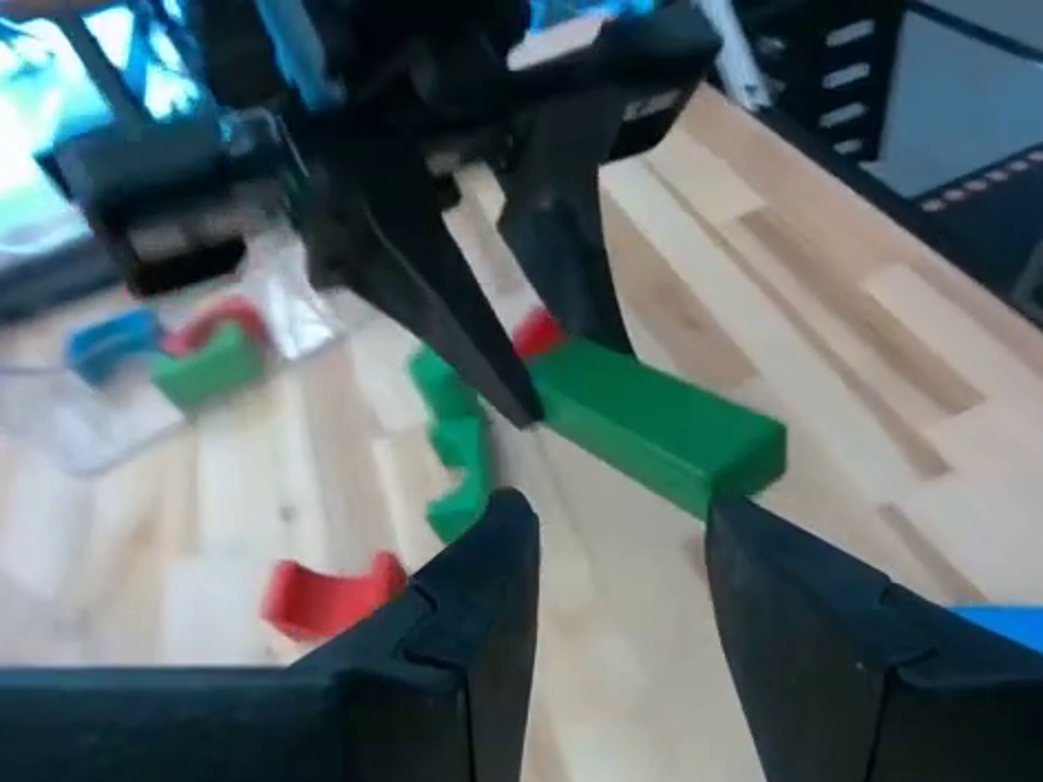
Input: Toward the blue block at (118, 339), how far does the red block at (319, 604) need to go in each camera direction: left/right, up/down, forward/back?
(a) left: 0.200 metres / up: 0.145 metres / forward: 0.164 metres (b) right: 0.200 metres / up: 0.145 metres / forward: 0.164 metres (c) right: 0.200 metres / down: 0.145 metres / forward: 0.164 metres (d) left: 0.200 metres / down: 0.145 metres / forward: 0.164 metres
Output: (a)
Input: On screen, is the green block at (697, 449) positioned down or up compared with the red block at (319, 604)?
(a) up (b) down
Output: (a)
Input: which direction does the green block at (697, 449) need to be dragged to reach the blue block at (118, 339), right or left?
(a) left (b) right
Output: (a)
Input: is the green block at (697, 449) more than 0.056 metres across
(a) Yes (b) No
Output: (b)
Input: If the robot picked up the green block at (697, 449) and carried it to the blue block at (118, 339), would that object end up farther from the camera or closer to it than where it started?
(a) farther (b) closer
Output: (a)
